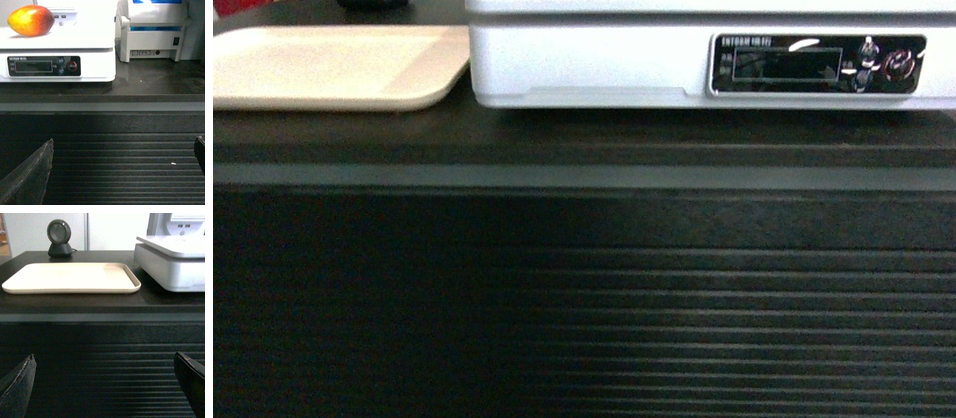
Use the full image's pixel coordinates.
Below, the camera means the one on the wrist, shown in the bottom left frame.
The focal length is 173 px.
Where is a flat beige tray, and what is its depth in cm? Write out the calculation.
Pixel: (72, 277)
Endpoints: (8, 278), (136, 278)
Size in the image = 136 - 8 = 128 px
Actual size ≈ 30.6 cm
Distance from the camera = focal length × actual size / size in the image = 173 × 30.6 / 128 = 41.4 cm
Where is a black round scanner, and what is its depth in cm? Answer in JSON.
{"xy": [59, 238], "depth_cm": 66.2}
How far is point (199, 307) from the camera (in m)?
0.31
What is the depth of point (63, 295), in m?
0.35
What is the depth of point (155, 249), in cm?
38.5
